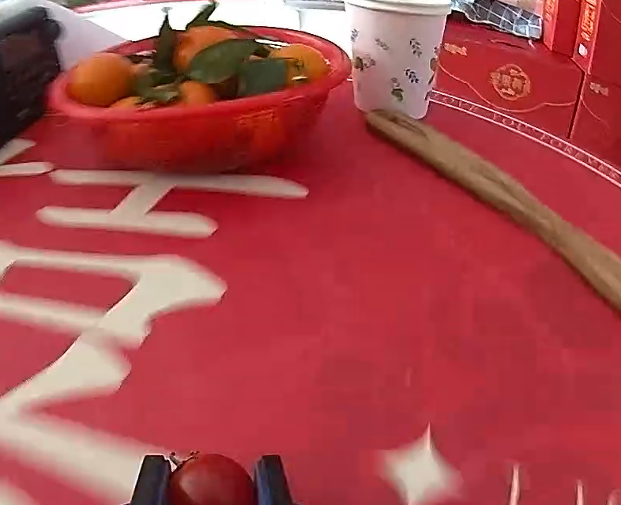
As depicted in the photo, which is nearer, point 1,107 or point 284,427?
point 284,427

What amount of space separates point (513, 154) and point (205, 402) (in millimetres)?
252

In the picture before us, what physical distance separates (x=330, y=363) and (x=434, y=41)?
0.226 m

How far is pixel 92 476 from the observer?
123mm

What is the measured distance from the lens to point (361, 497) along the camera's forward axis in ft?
0.411

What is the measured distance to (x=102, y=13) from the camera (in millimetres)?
1479

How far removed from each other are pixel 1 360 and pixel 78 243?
0.072 meters

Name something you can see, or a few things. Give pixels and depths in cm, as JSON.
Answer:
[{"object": "small red fruit", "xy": [212, 499], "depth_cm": 9.5}, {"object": "long wooden stick", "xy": [603, 287], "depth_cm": 19.5}]

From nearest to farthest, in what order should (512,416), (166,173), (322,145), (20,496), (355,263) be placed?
1. (20,496)
2. (512,416)
3. (355,263)
4. (166,173)
5. (322,145)

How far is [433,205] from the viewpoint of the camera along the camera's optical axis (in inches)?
9.44

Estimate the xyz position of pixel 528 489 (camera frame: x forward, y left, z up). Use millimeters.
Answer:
(128, -72, -68)

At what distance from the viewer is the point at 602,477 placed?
13.1 cm

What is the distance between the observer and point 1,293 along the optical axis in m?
0.183

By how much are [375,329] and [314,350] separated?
0.99 inches

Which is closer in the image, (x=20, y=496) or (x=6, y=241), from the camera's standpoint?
(x=20, y=496)

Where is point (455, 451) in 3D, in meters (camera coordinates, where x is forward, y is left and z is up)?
(0.138, -0.047, -0.059)

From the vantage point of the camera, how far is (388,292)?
0.190 metres

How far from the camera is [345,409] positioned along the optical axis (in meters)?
0.148
